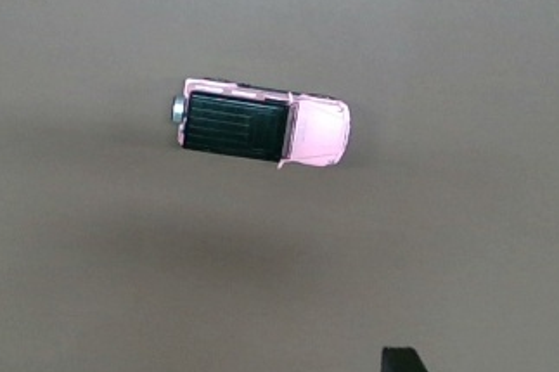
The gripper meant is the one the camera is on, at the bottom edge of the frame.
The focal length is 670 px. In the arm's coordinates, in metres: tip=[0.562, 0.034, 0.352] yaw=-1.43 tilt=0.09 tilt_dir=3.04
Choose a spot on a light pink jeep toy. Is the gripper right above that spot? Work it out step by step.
Light pink jeep toy: at (227, 118)
Going straight down, the gripper lands at: (221, 119)
Offset right in the picture ≈ 0.004 m
Offset up in the picture ≈ 0.000 m
Picture right, in the arm's axes = (cos(yaw), sin(yaw)) = (cos(-1.43), sin(-1.43)) = (0.140, -0.990)
Picture up, in the arm's axes = (-sin(yaw), cos(yaw)) = (0.990, 0.140)
Move = offset right * picture right + offset up * picture up = 0.004 * (0.140, -0.990) + 0.000 * (0.990, 0.140) = (0.001, -0.004) m
New position = tip + move = (0.562, 0.034) + (0.001, -0.004) = (0.563, 0.030) m
Length of the move = sqrt(0.001^2 + (-0.004)^2) = 0.004 m
Lined up (within 0.02 m)? 0.004 < 0.02, so yes
